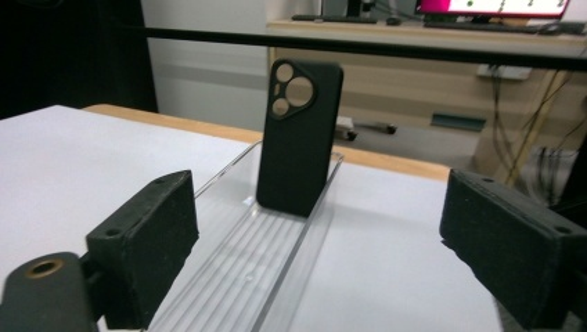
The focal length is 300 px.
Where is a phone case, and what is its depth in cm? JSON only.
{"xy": [301, 139], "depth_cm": 31.3}
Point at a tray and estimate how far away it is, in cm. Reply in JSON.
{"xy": [265, 255], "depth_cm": 27.9}
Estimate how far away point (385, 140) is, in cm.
207.3
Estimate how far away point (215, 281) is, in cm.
25.2
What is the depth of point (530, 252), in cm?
6.6
